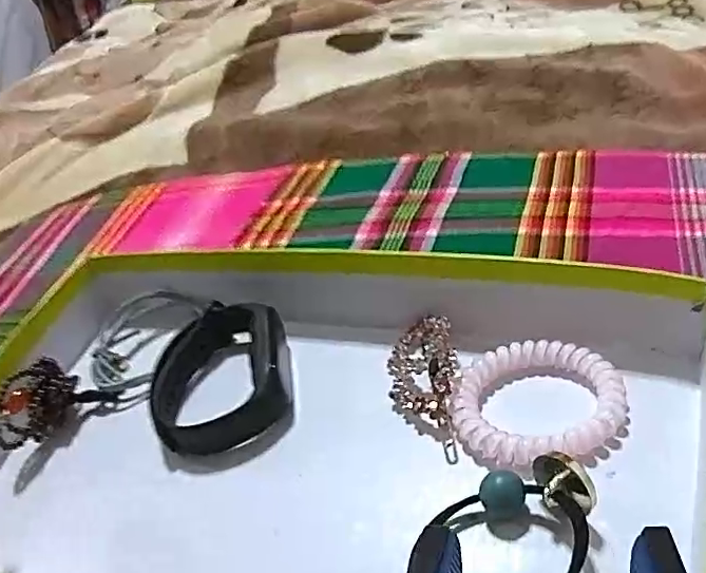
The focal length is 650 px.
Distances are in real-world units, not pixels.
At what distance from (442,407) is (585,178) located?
16.7cm

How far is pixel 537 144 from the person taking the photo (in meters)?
0.491

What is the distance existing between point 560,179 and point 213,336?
18.4 centimetres

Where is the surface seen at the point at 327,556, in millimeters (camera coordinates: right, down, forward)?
(-10, 77, 177)

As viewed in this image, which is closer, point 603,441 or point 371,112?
point 603,441

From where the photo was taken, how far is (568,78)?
0.570 meters

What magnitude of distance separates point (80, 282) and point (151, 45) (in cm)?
84.2

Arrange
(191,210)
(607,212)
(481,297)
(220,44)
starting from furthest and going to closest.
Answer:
(220,44)
(191,210)
(607,212)
(481,297)

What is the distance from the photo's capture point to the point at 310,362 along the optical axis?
24.6cm

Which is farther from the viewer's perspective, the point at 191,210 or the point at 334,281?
the point at 191,210

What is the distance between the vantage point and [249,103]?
70.7 centimetres

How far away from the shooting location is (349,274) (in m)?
0.245

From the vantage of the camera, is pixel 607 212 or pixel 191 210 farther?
pixel 191 210

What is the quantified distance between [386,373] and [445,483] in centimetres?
5.4

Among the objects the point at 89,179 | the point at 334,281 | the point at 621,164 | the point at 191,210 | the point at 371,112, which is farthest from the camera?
the point at 89,179

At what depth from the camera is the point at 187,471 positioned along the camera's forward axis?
0.219 meters

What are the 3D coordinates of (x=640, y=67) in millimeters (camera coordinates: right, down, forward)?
(263, -223, 565)

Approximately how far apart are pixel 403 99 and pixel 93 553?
496 mm

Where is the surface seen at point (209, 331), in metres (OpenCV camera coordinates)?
(-0.058, 0.017, 0.259)

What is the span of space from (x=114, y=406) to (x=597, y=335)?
19.5 centimetres

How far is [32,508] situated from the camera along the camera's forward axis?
0.745 feet

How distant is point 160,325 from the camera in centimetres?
29.4

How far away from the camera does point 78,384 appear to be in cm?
28.2
